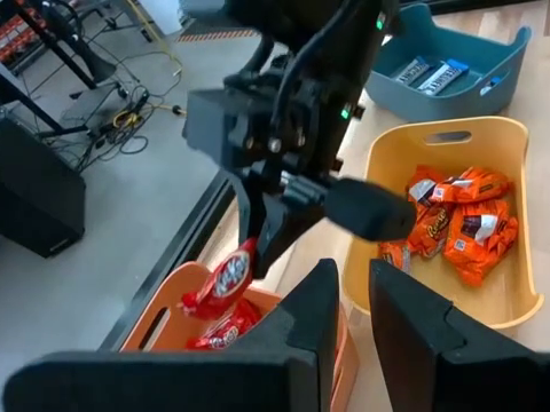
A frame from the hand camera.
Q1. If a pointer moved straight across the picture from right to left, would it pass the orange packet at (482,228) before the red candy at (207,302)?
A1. Yes

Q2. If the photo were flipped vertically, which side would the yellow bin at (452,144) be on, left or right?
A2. Right

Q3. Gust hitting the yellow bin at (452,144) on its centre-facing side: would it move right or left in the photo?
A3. Right

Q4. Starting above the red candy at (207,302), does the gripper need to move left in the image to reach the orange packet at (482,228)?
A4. No

